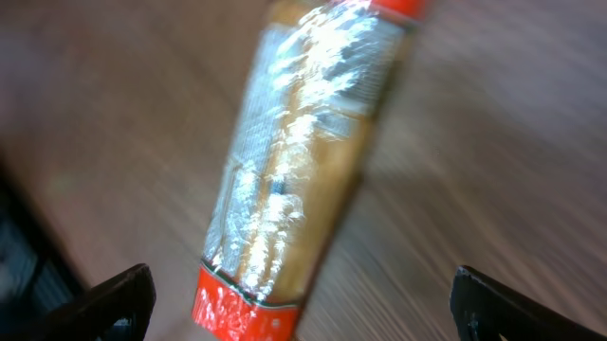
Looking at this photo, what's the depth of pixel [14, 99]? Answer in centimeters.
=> 35 cm
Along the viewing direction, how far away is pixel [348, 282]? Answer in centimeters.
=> 21 cm
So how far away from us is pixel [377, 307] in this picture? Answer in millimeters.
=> 206 mm
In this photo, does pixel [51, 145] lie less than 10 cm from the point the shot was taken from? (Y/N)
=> N
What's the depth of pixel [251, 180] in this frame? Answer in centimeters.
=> 19 cm
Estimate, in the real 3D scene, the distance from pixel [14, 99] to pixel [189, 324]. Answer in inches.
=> 13 in
